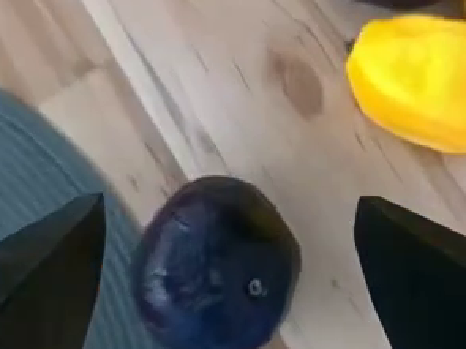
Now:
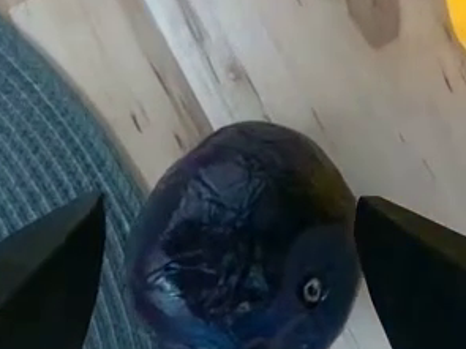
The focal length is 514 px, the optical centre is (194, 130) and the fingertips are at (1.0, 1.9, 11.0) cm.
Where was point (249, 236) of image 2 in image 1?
[207, 247]
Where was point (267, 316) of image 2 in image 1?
[224, 307]
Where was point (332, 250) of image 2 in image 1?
[267, 259]
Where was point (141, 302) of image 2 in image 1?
[139, 296]
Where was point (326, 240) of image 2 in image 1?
[262, 253]
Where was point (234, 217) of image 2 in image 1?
[197, 236]
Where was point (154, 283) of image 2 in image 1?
[147, 286]
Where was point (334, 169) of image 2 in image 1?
[270, 205]
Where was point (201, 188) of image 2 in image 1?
[176, 222]
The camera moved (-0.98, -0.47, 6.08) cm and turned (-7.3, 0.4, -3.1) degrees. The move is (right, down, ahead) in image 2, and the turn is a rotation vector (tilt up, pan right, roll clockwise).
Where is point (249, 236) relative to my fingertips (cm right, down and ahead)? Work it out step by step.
Match in image 1: (207, 247)
Lens distortion: small
Corrected for the turn = (207, 247) rotated by (7.3, -0.4, 3.1) degrees = (199, 180)
Parallax in y = 180 - 236 = -56 px
Pixels from centre = 180 - 130 = 50 px
Depth = (focal length * move down - pixels from centre * move ahead) / parallax = (514 * (-0.47) - 50 * 6.08) / (-56) = (-241.58 - 304) / (-56) = -545.58 / (-56) = 9.7 cm
Right of the camera = (x - centre x) * depth / focal length = (249 - 194) * 9.7 / 514 = 1.0 cm
Down from the camera = (y - centre y) * depth / focal length = (236 - 130) * 9.7 / 514 = 2.0 cm
Offset = (right, down, depth) - fingertips = (1.0, 2.0, 9.7) - (1.0, 1.9, 11.0) = (0.0, 0.1, -1.3) cm
Would closing now pinch that exact spot? yes
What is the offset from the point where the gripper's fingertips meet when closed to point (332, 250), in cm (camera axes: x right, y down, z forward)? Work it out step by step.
Match in image 1: (267, 259)
Lens distortion: small
Corrected for the turn = (267, 259) rotated by (7.3, -0.4, 3.1) degrees = (256, 195)
Parallax in x = 256 - 332 = -76 px
Pixels from centre = 256 - 194 = 62 px
Depth = (focal length * move right - pixels from centre * move ahead) / parallax = (514 * (-0.98) - 62 * 6.08) / (-76) = (-503.72 - 376.96) / (-76) = -880.68 / (-76) = 11.6 cm
Right of the camera = (x - centre x) * depth / focal length = (332 - 194) * 11.6 / 514 = 3.1 cm
Down from the camera = (y - centre y) * depth / focal length = (250 - 130) * 11.6 / 514 = 2.7 cm
Offset = (right, down, depth) - fingertips = (3.1, 2.7, 11.6) - (1.0, 1.9, 11.0) = (2.1, 0.8, 0.6) cm
Would closing now pinch that exact spot? maybe
